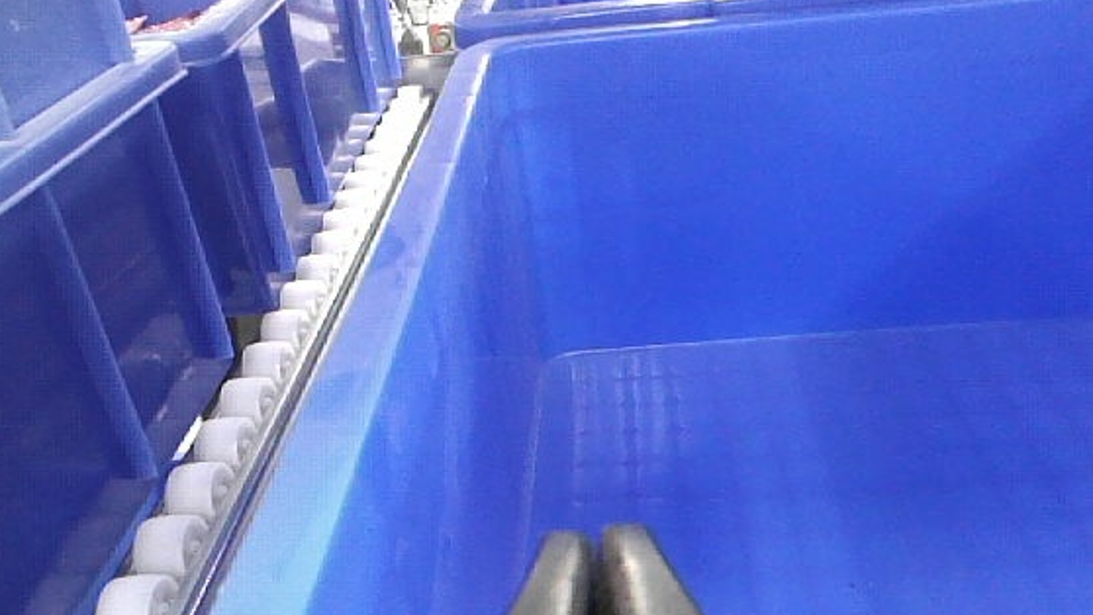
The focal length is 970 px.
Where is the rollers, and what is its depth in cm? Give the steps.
Position in the image: (206, 473)
Endpoints: (167, 482), (224, 495)
Apparent span = sqrt((224 - 167)^2 + (495 - 482)^2) = 58 px
Real span ≈ 2.6 cm
Depth = focal length * real span / apparent span = 970 * 2.6 / 58 = 43.5 cm
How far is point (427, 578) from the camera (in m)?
0.222
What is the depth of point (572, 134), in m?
0.431
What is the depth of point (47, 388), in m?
0.377
